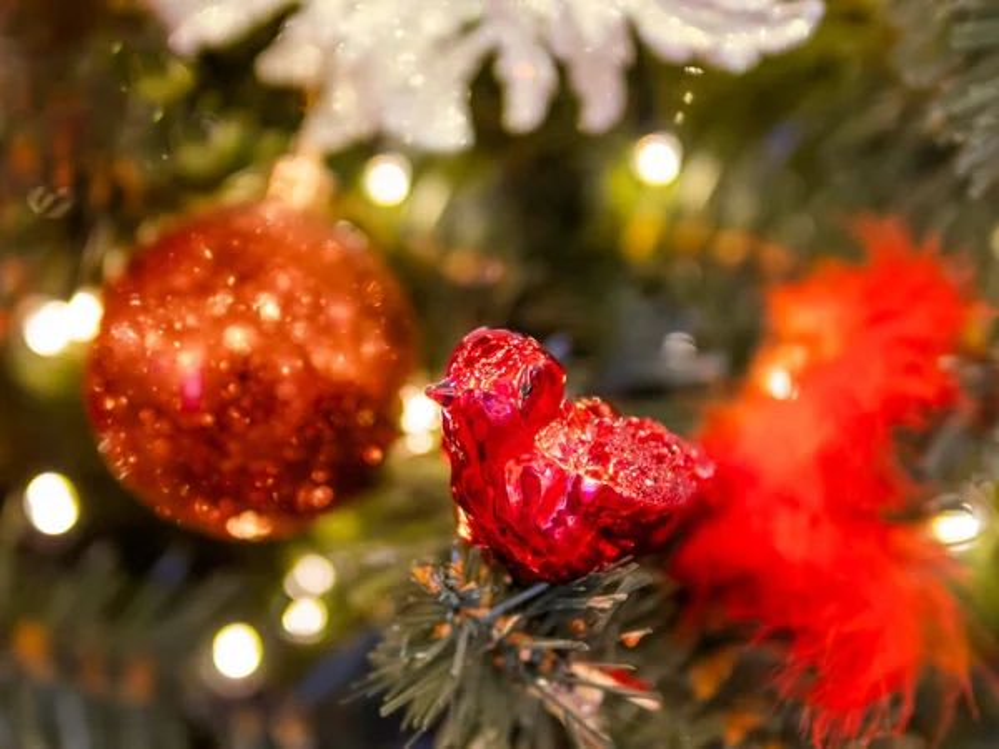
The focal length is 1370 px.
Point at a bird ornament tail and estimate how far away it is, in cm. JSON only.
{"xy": [841, 486], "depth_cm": 31.2}
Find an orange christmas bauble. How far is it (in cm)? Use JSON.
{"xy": [248, 368], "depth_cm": 30.4}
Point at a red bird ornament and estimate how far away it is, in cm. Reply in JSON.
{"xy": [556, 465], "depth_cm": 27.4}
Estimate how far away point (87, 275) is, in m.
0.381
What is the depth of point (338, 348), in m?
0.311
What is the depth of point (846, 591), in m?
0.303
